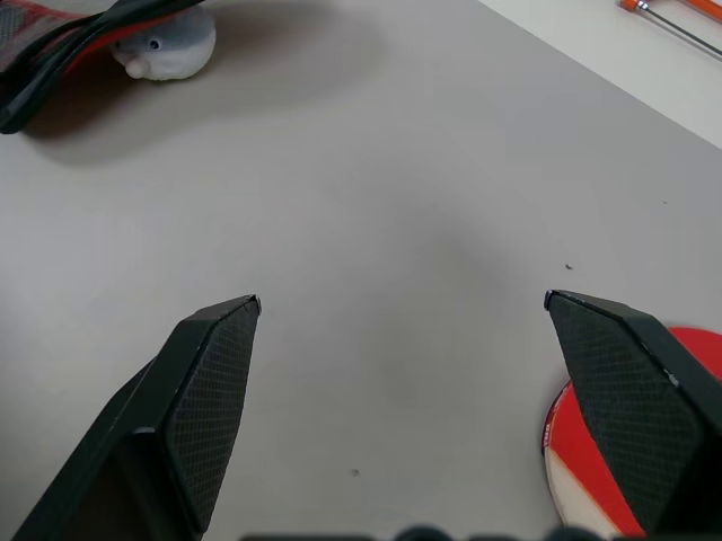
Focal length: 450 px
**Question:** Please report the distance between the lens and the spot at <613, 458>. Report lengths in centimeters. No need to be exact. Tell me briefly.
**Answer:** 8 cm.

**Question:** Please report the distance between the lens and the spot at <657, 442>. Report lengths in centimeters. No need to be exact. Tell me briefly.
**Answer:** 7 cm.

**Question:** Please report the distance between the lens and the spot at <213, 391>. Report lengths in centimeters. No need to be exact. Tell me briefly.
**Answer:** 8 cm.

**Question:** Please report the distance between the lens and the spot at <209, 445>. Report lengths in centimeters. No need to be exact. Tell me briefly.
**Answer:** 7 cm.

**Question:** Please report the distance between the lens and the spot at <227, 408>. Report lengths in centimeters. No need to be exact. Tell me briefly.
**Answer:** 8 cm.

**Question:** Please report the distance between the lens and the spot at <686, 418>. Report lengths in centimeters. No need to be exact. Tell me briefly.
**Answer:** 6 cm.

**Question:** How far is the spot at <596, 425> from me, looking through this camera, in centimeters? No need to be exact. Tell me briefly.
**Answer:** 9 cm, roughly.

